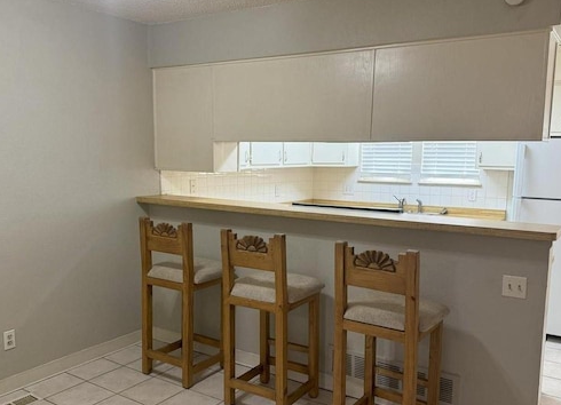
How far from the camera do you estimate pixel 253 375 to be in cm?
307

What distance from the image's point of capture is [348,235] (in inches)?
119

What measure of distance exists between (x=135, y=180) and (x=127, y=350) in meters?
1.27

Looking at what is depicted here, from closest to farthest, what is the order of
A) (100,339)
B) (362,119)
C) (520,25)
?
(520,25), (362,119), (100,339)

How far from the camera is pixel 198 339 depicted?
349cm

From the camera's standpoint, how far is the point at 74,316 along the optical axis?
11.3ft

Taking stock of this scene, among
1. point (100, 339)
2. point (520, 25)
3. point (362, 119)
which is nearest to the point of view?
point (520, 25)

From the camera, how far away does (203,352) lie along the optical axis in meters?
3.73

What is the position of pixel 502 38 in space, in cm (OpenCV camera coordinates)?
(112, -83, 258)

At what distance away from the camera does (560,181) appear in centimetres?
394

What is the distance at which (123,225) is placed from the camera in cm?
374

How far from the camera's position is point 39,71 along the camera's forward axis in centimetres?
315

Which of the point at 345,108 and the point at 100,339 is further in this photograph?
the point at 100,339

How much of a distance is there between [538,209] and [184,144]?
2812 mm

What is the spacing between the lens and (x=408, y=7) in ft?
9.15

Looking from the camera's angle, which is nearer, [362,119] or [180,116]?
[362,119]

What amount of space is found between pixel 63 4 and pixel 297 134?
1695mm

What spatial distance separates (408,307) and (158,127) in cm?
248

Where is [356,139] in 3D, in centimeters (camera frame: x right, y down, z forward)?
(46, -38, 306)

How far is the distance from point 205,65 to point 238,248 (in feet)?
4.93

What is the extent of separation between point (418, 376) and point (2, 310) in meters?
2.48

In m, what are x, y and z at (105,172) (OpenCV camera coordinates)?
(-1.23, -0.21, 3.59)

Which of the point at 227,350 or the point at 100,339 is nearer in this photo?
the point at 227,350
